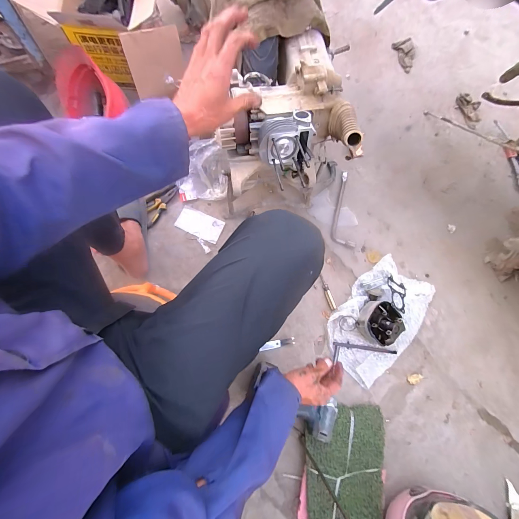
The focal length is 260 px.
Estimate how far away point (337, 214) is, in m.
0.876
